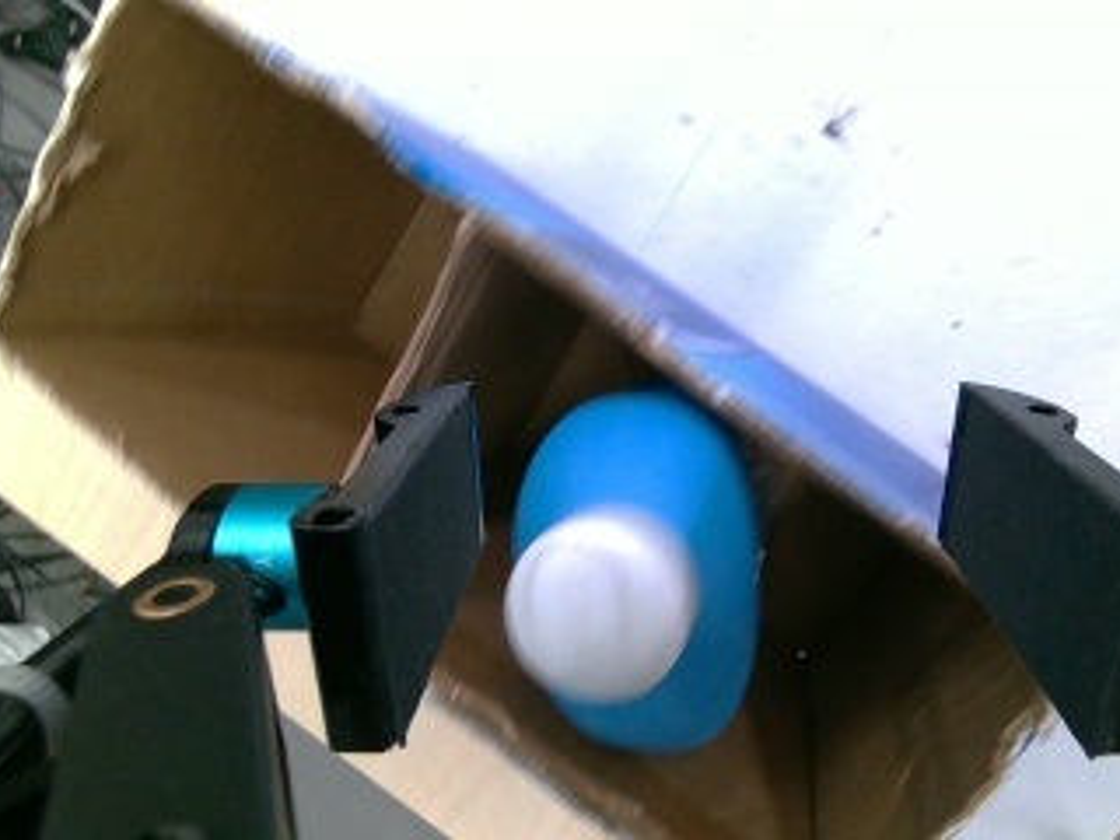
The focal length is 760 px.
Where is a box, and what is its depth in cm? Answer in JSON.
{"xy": [278, 264], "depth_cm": 27.7}
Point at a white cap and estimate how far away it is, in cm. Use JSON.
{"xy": [603, 586], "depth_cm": 13.2}
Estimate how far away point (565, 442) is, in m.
0.165
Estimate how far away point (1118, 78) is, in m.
0.274
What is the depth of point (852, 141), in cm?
29.5
